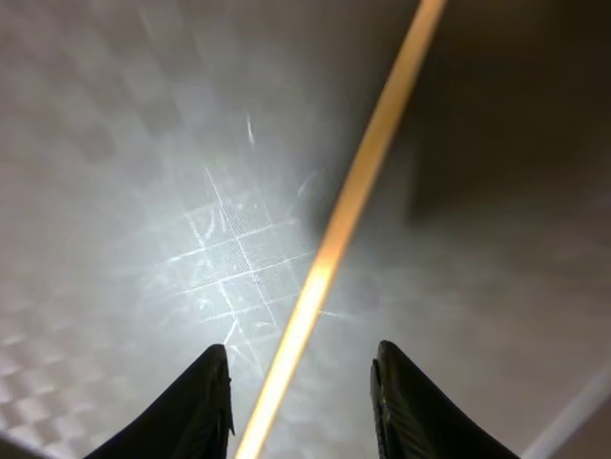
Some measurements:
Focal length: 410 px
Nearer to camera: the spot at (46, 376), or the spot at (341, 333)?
The spot at (341, 333).

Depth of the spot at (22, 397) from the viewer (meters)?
~0.167 meters.

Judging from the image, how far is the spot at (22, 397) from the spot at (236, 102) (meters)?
~0.152 meters.

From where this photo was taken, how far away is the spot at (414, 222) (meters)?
~0.123 meters.

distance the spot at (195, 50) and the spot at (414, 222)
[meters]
~0.080 meters.

